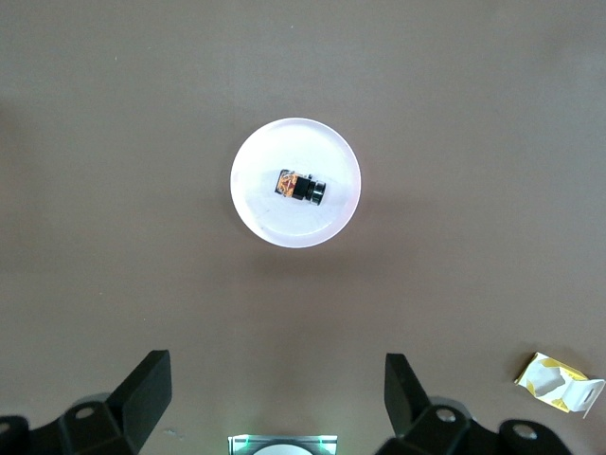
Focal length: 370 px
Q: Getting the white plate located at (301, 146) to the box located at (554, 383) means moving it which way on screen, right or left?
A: Right
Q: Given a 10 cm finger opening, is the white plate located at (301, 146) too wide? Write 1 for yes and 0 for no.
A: 1
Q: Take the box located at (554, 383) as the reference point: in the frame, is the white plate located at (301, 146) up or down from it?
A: Up
